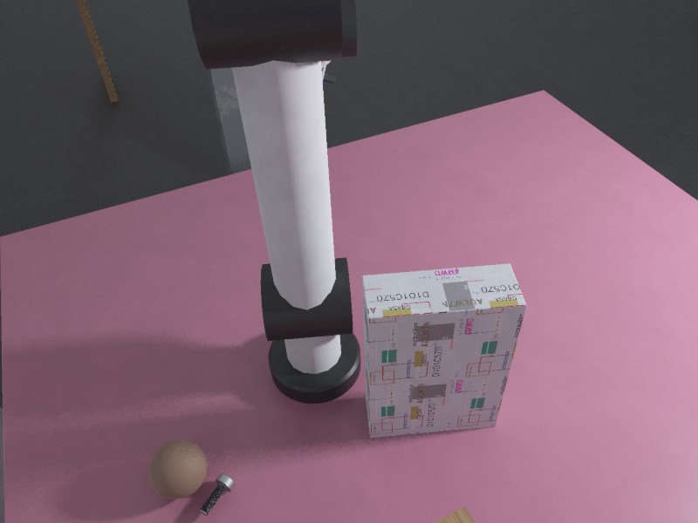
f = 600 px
farther item, point (x=119, y=378) vs the bolt at pixel (x=217, y=492) = point (x=119, y=378)
the box at pixel (x=439, y=347) camera depth = 64.8 cm
lens-to-ball at pixel (x=177, y=469) distance = 68.2 cm
